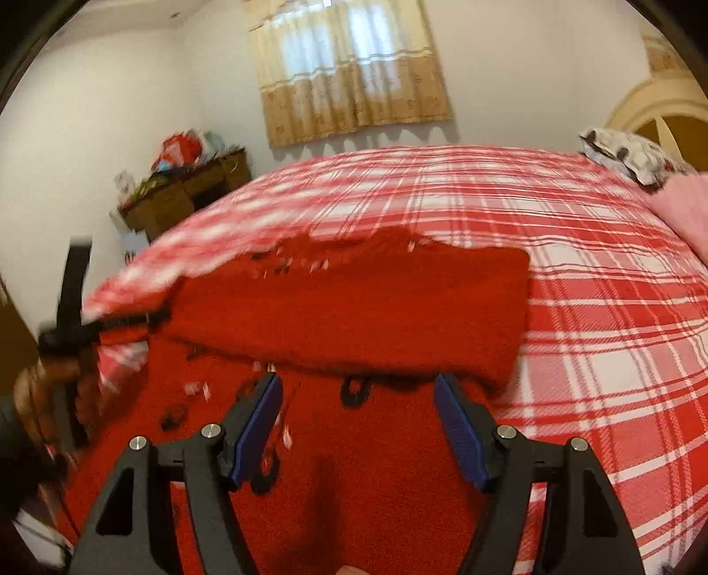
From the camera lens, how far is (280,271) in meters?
0.287

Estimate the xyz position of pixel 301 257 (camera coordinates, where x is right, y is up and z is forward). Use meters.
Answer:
(-0.065, 0.054, 0.307)

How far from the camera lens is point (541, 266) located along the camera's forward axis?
233 mm

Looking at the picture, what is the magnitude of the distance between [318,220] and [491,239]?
0.275m

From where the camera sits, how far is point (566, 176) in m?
0.480

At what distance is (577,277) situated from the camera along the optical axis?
0.206 meters

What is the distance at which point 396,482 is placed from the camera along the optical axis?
0.352 ft

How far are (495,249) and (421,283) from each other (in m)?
0.086

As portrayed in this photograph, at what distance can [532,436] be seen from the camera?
4.50 inches

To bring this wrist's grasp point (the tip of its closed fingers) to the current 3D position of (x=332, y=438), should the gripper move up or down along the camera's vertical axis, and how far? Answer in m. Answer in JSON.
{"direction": "down", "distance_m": 0.038}

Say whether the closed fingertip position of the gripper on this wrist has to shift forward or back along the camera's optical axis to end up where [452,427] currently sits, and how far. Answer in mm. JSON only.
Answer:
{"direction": "back", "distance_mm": 42}

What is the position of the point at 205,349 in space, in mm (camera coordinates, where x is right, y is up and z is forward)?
(-137, -41, 217)

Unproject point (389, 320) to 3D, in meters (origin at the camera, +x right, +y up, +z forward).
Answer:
(0.022, -0.011, 0.187)

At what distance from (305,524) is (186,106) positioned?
10.374 ft

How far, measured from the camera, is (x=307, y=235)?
0.355m

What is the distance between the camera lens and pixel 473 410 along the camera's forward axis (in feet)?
0.273

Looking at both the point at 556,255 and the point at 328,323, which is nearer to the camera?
the point at 328,323

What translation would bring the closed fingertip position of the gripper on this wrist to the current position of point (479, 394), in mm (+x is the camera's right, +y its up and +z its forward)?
(65, -12, 1)

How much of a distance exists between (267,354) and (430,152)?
970 mm

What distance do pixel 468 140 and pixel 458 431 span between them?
6.952 feet

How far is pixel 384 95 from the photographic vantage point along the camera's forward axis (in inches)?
60.02

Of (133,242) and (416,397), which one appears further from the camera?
(133,242)

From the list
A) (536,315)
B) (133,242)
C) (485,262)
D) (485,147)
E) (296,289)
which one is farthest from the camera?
(133,242)

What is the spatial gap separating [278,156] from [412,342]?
2473mm

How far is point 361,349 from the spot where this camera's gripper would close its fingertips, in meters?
0.044

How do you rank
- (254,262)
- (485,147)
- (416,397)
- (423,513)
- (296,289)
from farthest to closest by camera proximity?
(485,147)
(254,262)
(296,289)
(416,397)
(423,513)

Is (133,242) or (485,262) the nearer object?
(485,262)
